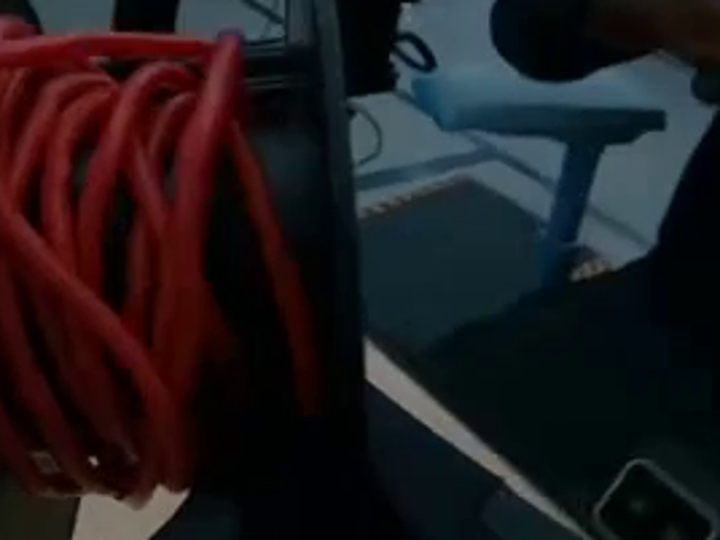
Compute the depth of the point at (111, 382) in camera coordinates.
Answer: 9.5 cm
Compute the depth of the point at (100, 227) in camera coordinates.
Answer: 9.5 cm
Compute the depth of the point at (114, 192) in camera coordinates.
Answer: 9.7 cm
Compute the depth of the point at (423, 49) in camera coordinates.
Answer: 80.0 cm
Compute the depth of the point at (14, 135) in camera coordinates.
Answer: 9.9 cm
